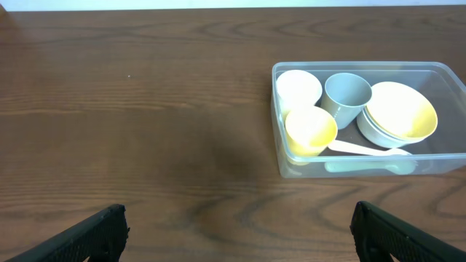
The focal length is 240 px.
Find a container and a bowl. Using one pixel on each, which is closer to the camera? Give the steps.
Container: at (437, 157), depth: about 34.0 cm
Bowl: at (400, 110), depth: about 42.2 cm
Depths: 34.0 < 42.2
Closer: container
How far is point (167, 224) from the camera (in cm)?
35.5
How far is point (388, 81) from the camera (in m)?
0.441
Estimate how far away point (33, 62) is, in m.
0.529
